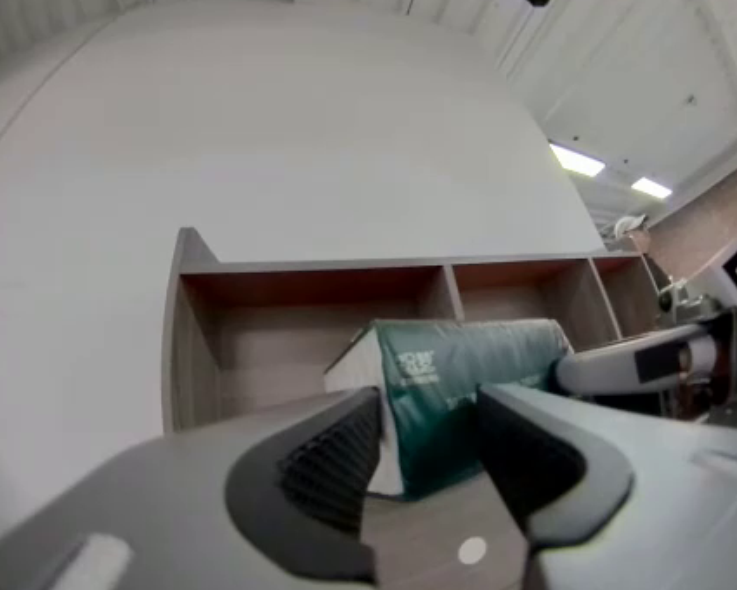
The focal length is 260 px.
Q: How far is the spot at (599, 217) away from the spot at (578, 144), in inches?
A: ~86.3 in.
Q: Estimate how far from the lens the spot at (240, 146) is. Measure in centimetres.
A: ~49.1 cm.
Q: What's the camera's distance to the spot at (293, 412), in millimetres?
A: ~92 mm.
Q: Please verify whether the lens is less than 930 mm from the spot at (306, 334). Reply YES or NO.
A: YES.
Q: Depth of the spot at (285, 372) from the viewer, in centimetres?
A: ~37.4 cm.
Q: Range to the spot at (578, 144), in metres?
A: ~1.857 m.
